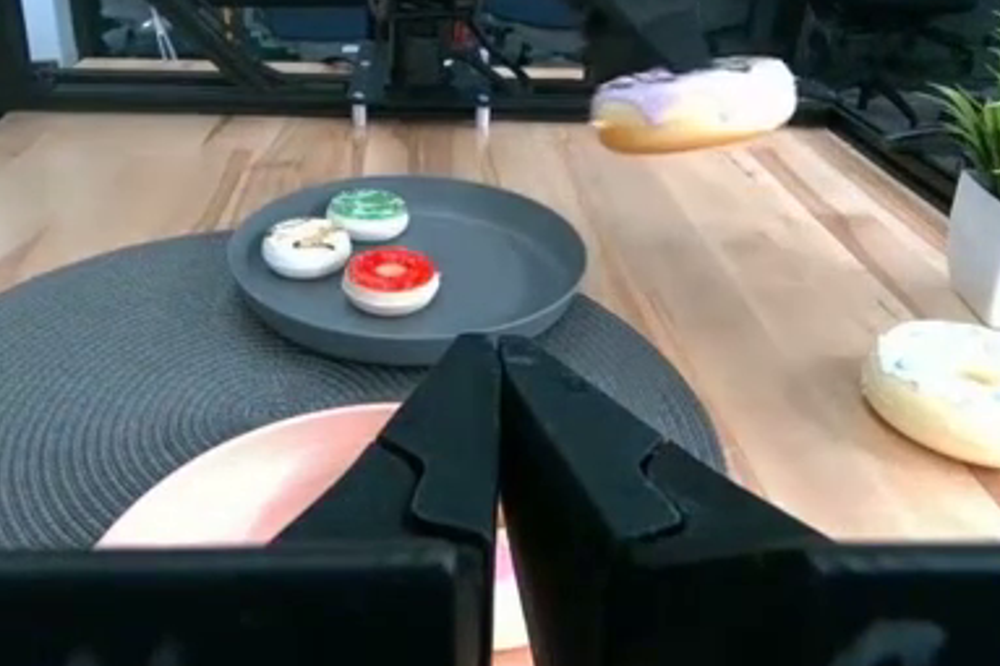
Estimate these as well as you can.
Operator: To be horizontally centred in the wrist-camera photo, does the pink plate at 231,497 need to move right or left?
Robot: right
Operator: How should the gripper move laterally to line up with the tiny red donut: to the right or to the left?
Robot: left
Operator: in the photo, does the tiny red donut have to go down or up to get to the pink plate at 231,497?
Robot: down
